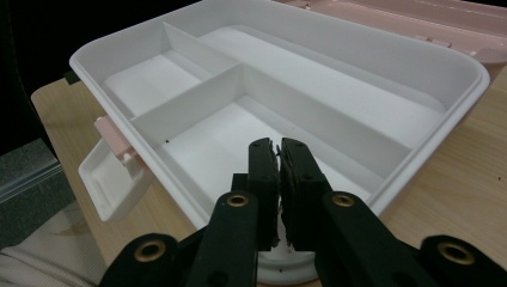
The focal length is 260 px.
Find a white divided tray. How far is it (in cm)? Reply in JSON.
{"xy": [359, 59], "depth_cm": 17.7}
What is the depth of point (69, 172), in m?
0.282
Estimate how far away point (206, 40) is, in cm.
23.7
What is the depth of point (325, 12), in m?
0.318
